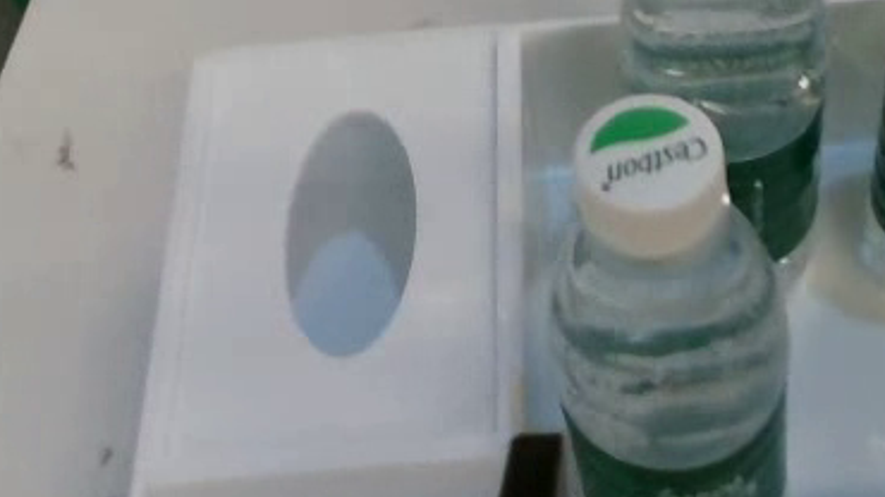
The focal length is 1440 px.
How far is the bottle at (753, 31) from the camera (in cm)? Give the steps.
True size ≈ 5.4 cm
Edges: (625, 31), (824, 31)
Apparent size = 824 − 625 = 199 px
Distance = focal length × true size ÷ apparent size = 1440 × 5.4 ÷ 199 = 39.1 cm
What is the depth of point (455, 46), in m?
0.47
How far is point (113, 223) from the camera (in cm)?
53.9
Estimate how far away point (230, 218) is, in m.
0.44
